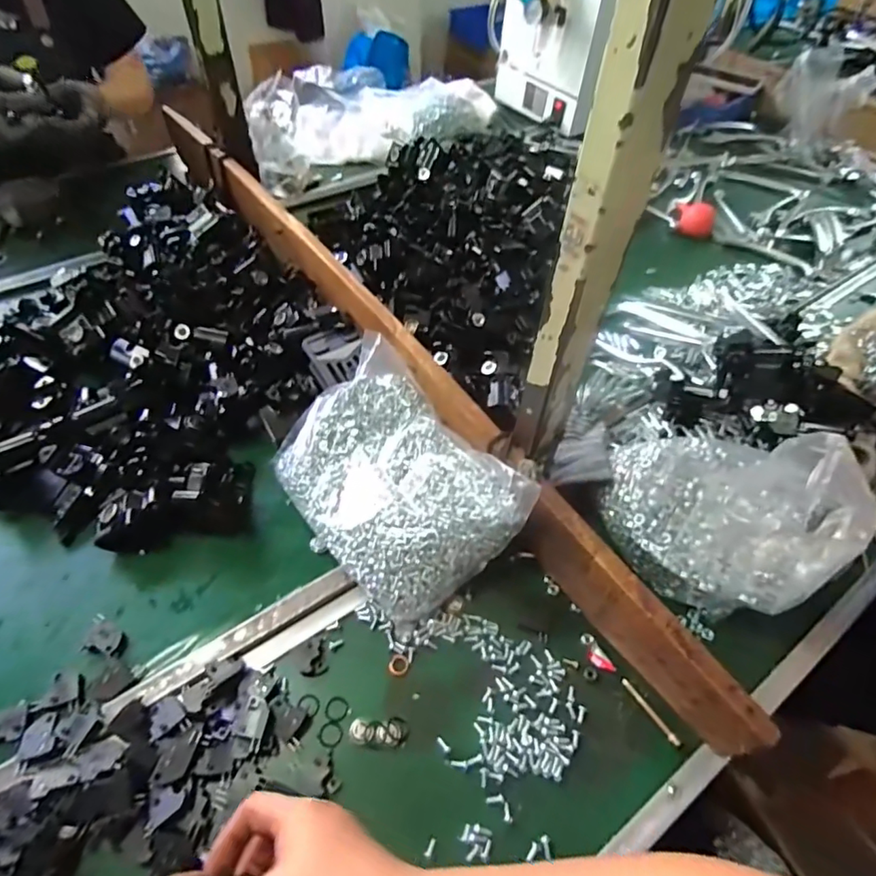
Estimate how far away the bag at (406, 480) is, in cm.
49.2
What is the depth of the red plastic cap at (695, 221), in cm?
86.1
